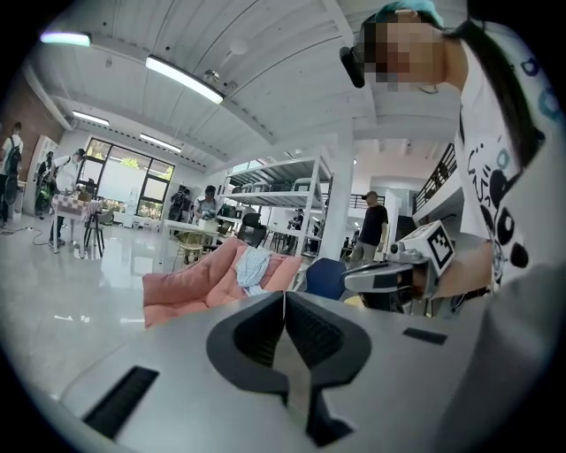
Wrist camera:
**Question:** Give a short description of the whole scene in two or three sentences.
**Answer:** A wide fisheye view shows a bright, high-ceilinged indoor space with a glossy floor, metal shelving and a pink sofa with a light blue cloth on it. A person in a patterned white top stands close by on the right, with a device bearing a black-and-white square marker at their hand. Several other people are farther back, and a dark gripper is in the foreground.

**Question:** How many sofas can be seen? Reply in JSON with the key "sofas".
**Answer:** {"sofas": 1}

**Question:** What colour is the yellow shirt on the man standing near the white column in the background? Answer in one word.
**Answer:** Black

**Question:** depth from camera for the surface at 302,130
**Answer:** That's 7.3 feet.

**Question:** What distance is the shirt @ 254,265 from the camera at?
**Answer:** The shirt @ 254,265 sits about 2.6 feet away.

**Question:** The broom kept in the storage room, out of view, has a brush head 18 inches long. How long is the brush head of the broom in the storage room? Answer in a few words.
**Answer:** 18 inches

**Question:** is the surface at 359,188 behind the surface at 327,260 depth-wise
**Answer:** Yes.

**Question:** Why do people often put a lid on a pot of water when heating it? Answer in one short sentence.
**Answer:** A lid traps heat so the water boils faster.

